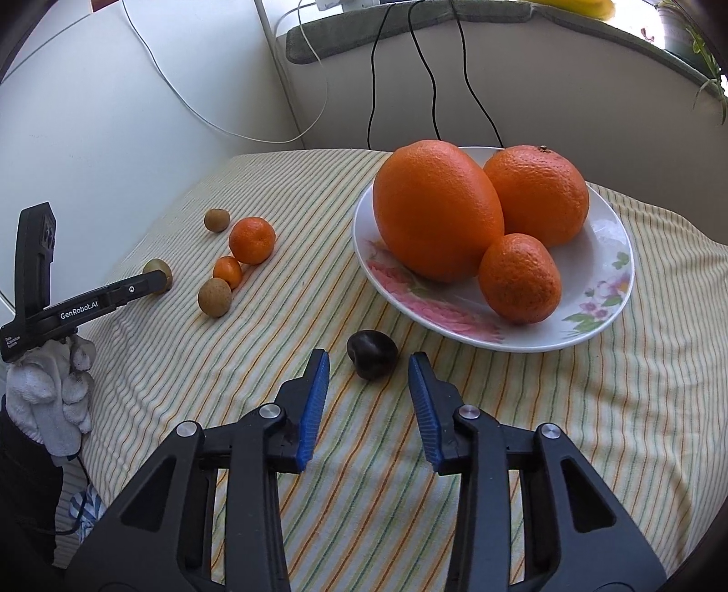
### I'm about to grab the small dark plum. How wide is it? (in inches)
0.8

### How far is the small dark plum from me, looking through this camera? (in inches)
5.0

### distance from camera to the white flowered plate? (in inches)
4.8

